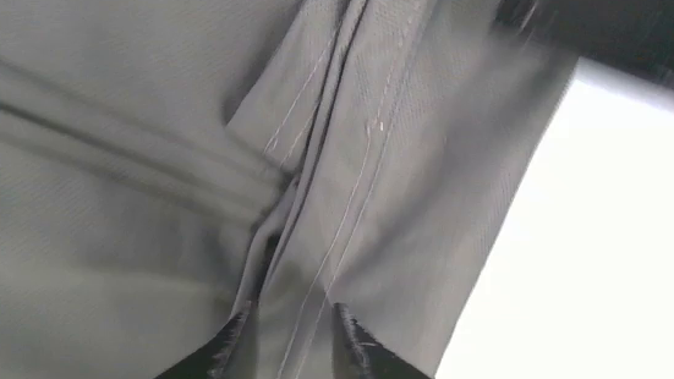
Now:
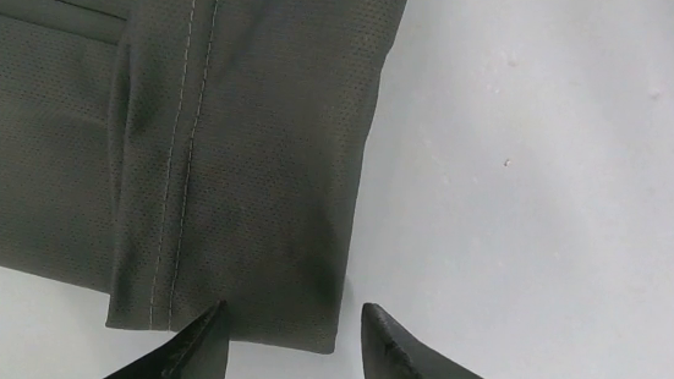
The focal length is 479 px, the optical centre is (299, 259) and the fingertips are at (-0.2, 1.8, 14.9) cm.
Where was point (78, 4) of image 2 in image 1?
[225, 194]
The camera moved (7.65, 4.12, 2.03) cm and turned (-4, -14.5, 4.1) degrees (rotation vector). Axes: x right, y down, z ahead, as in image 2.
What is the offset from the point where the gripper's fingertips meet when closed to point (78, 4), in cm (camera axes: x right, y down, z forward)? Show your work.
Match in image 1: (225, 194)
Lens distortion: small
With the camera's turn undone = (225, 194) rotated by (4, 14.5, -4.1) degrees = (341, 161)
Parallax in x = 341 - 78 = 263 px
Pixels from centre = 341 - 299 = 42 px
Depth = (focal length * move right - pixels from centre * move ahead) / parallax = (479 * 7.65 - 42 * 2.03) / 263 = (3664.35 - 85.26) / 263 = 3579.09 / 263 = 13.6 cm
Right of the camera = (x - centre x) * depth / focal length = (78 - 299) * 13.6 / 479 = -6.3 cm
Down from the camera = (y - centre y) * depth / focal length = (4 - 259) * 13.6 / 479 = -7.2 cm
Offset = (right, down, depth) - fingertips = (-6.3, -7.2, 13.6) - (-0.2, 1.8, 14.9) = (-6.1, -9.0, -1.3) cm
Between the fingers? no
